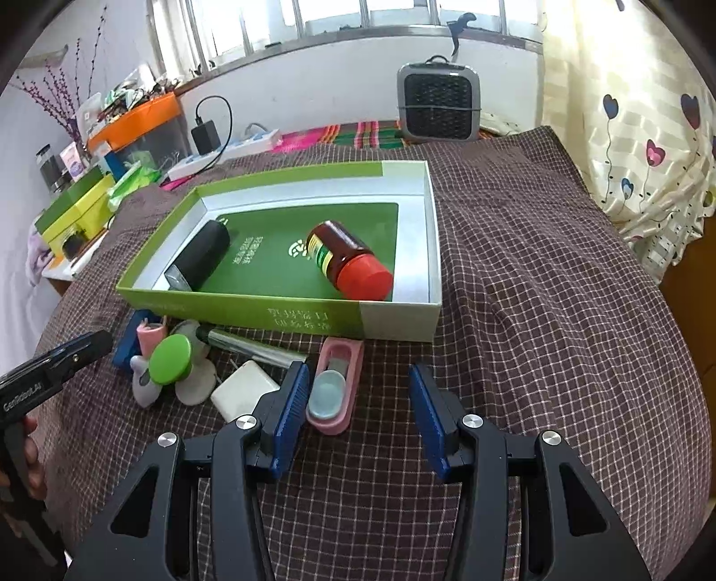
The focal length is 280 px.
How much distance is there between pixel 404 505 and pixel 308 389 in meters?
0.068

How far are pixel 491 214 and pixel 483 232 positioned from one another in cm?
2.9

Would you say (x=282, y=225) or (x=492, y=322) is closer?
(x=492, y=322)

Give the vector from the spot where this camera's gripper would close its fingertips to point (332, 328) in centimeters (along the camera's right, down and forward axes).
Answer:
(-1.4, -2.1, 1.6)

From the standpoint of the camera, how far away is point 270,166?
316 millimetres

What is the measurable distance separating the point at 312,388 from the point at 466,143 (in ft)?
1.161

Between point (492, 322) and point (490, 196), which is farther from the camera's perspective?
point (490, 196)

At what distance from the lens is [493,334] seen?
14.0cm

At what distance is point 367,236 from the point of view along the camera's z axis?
0.202 m

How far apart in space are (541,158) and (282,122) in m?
0.543

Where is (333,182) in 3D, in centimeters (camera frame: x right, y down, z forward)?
(-2.0, -10.5, 22.9)

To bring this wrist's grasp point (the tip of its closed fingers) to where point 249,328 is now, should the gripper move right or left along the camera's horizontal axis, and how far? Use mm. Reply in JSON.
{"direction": "left", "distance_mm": 66}

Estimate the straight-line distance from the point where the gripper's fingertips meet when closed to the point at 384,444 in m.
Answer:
0.036

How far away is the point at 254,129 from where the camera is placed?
46.3 centimetres

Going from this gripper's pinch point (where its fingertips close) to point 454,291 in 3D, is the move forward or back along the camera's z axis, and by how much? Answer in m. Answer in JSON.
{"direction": "forward", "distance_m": 0.026}

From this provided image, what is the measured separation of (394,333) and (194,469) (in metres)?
0.111

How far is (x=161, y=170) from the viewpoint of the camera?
522 millimetres

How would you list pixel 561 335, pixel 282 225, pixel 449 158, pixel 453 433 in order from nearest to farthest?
pixel 453 433 < pixel 561 335 < pixel 282 225 < pixel 449 158

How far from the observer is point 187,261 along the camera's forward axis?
177mm

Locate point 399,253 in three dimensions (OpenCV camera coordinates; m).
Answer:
(0.030, -0.032, 0.187)

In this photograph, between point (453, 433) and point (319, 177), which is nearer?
point (453, 433)

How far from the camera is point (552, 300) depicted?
0.485ft

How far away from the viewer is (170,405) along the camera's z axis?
5.29 inches

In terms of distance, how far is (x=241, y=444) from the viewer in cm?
6.6

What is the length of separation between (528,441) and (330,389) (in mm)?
81

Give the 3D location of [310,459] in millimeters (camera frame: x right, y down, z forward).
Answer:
(-21, 73, 110)

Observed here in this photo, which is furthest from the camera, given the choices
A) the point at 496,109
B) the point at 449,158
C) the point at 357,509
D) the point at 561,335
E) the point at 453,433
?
the point at 496,109
